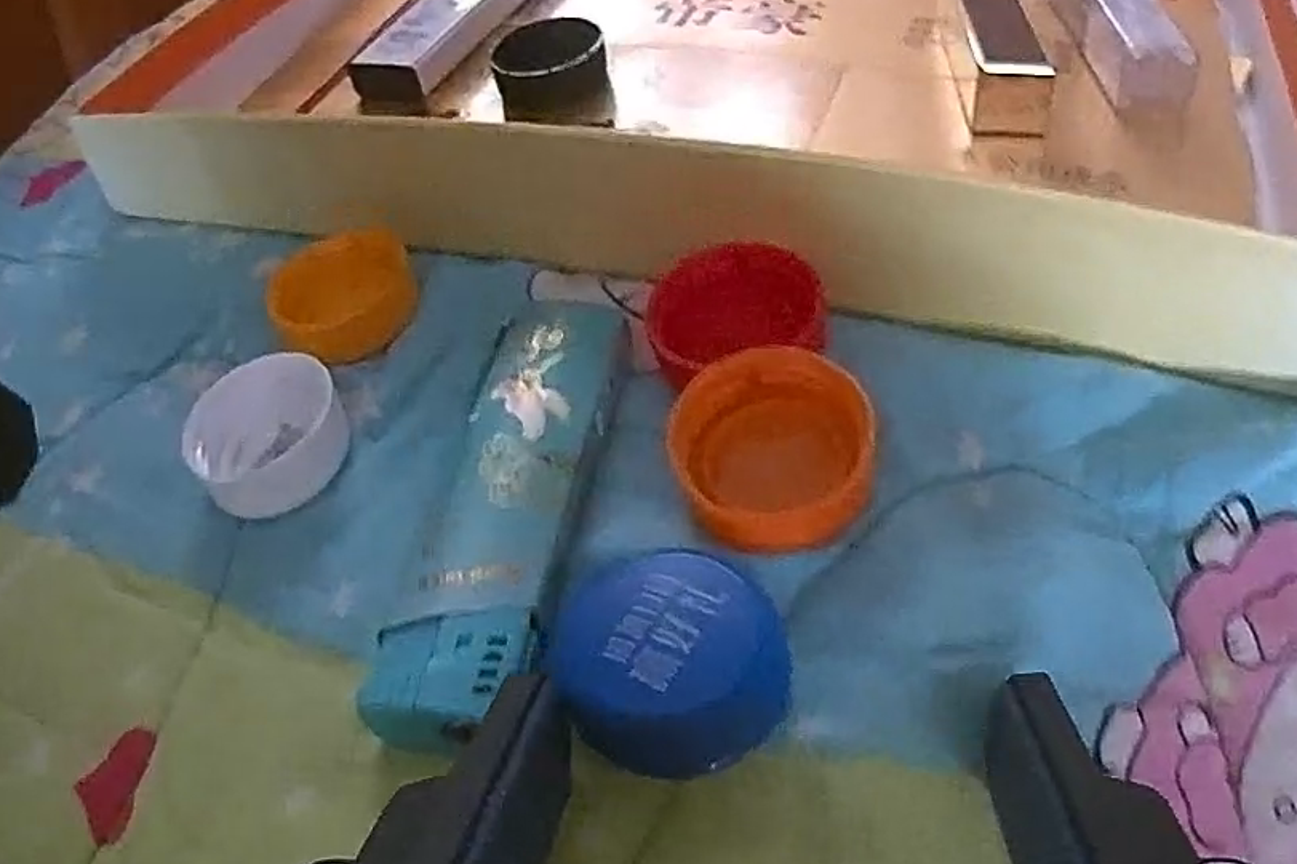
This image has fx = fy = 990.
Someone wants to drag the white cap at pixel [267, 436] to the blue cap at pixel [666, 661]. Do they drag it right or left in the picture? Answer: Right.
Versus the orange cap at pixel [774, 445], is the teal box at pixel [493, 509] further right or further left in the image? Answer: Left.
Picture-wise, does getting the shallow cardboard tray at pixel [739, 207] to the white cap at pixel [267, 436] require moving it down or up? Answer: Down.
